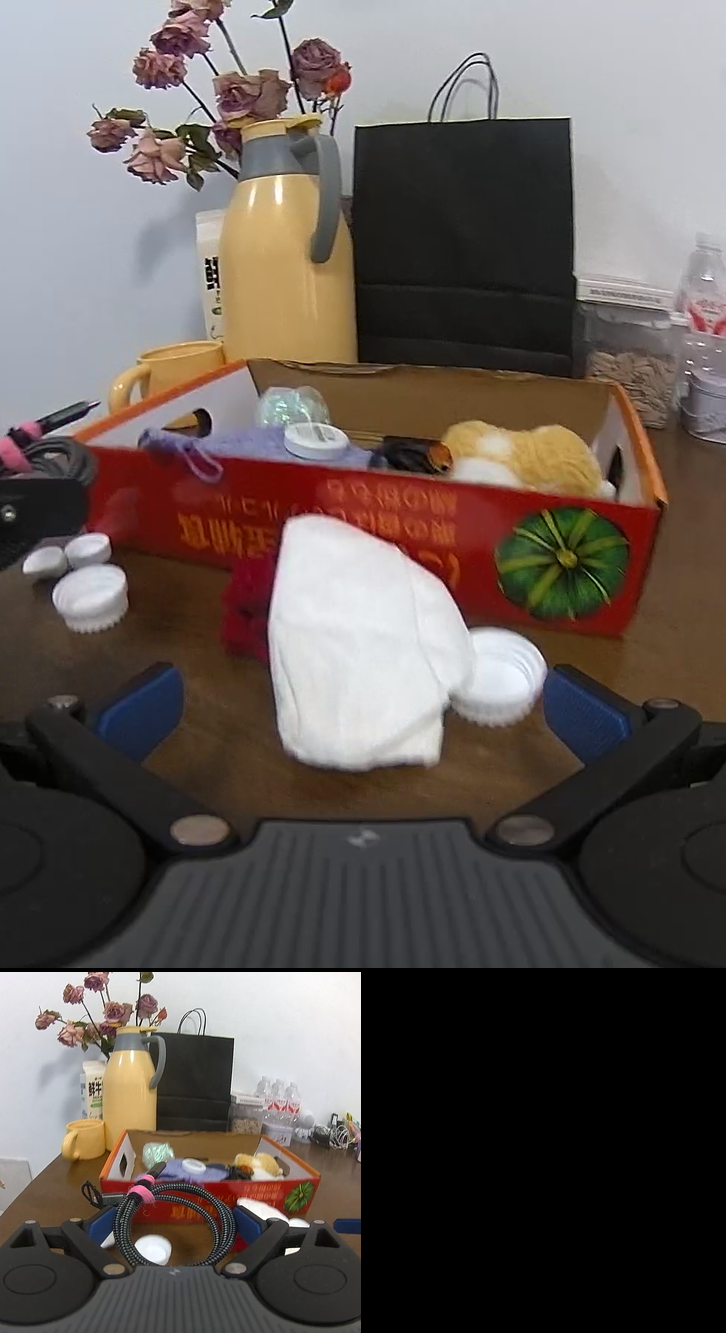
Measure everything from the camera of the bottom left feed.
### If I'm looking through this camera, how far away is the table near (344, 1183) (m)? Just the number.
0.411

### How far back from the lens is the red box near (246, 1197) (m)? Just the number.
0.266

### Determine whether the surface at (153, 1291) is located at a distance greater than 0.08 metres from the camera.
no

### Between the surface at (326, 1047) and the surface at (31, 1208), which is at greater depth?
surface at (326, 1047)

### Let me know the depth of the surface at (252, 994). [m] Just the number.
0.579

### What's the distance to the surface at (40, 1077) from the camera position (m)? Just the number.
0.645

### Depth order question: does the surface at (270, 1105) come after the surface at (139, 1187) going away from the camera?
yes

